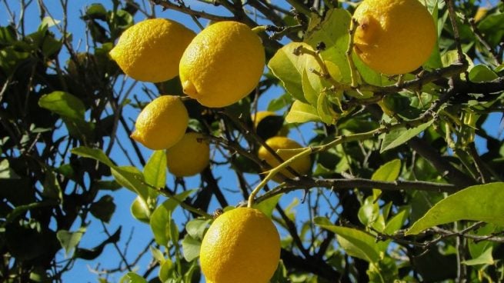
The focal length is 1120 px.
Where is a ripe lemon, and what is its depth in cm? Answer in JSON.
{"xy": [222, 64], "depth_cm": 94.0}
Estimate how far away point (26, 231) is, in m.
1.62
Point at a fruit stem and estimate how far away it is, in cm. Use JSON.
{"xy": [349, 54], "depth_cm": 89.8}
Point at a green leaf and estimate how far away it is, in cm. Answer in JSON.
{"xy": [332, 39], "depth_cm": 98.6}
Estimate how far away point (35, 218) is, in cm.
165.4
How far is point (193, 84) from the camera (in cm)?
95.4
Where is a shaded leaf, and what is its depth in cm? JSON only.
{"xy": [353, 241], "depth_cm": 127.5}
